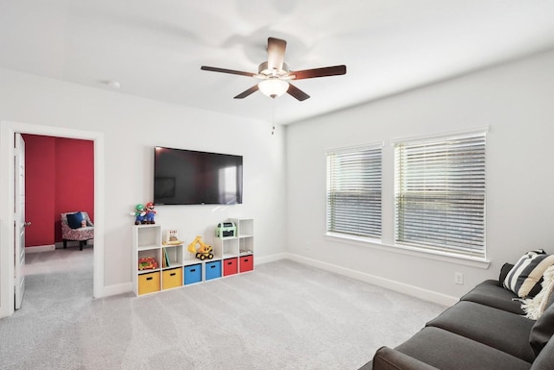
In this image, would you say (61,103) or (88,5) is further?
(61,103)

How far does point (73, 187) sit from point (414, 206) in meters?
7.30

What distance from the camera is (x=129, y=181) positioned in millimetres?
3797

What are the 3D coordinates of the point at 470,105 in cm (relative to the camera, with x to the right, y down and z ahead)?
(212, -87, 313)

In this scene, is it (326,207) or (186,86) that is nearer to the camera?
(186,86)

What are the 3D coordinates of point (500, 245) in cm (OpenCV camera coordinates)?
(230, 62, 292)

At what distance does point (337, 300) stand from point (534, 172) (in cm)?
239

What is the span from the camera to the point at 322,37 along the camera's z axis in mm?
2441

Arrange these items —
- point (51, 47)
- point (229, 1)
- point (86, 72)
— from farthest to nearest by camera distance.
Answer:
point (86, 72) → point (51, 47) → point (229, 1)

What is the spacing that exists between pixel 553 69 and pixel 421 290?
2613 mm

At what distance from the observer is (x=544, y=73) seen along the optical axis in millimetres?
2678

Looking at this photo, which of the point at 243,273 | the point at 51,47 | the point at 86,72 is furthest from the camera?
the point at 243,273

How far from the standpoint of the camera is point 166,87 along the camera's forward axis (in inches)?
141

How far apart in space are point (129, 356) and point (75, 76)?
297 centimetres

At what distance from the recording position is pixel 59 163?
6539 millimetres

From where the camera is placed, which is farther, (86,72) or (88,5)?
(86,72)

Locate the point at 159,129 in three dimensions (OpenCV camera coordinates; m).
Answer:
(-1.68, -0.80, 4.08)

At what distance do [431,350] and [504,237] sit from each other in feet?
6.89

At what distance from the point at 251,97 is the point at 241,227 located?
2.16 metres

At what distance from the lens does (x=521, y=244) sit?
2.79 metres

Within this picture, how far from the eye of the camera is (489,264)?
297 cm

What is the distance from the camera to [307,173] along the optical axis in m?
5.11

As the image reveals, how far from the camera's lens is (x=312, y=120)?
5.01 metres
